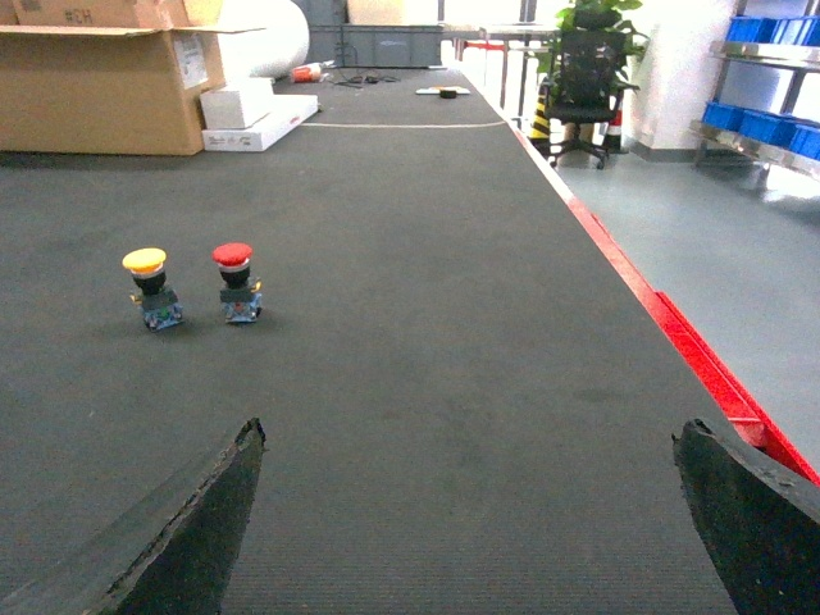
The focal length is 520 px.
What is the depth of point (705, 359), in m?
0.51
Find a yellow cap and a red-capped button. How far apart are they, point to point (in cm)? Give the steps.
Yellow cap: pixel (144, 262), depth ≈ 49.1 cm
Red-capped button: pixel (228, 255), depth ≈ 50.3 cm
Difference in the image plane ≈ 7.7 cm
Depth difference = 50.3 - 49.1 = 1.2 cm
Straight-line distance = √(difference in the image plane² + depth difference²) = √(7.7² + 1.2²) = 7.8 cm
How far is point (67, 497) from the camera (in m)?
0.35
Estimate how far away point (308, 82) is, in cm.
223.5
